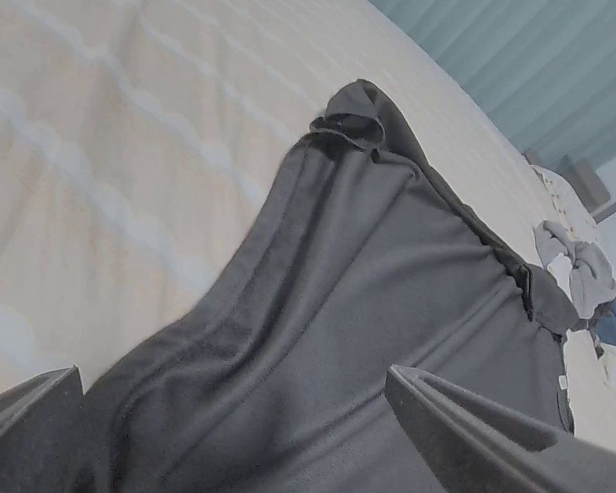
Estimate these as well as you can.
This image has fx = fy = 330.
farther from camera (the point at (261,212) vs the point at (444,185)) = point at (444,185)
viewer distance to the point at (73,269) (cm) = 11.3
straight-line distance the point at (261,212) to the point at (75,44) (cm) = 16.7
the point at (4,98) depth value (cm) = 11.3
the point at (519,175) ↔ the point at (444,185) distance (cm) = 78.1
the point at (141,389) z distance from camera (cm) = 10.9
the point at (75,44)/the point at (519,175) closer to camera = point at (75,44)
